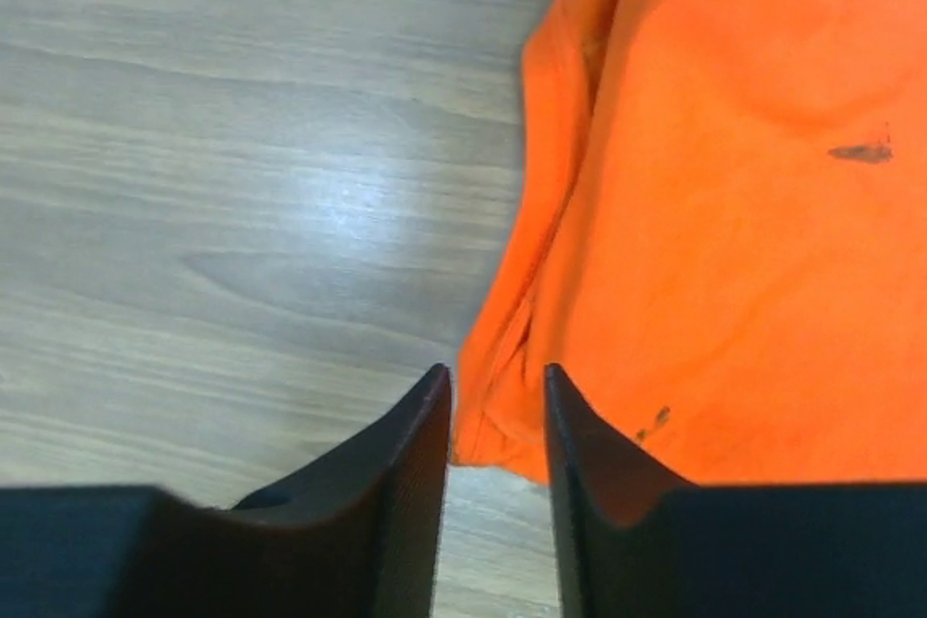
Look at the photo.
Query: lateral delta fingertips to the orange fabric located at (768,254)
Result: My estimate is 9.4 centimeters to the right.
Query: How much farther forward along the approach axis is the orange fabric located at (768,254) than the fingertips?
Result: 7.4 centimeters from the fingertips.
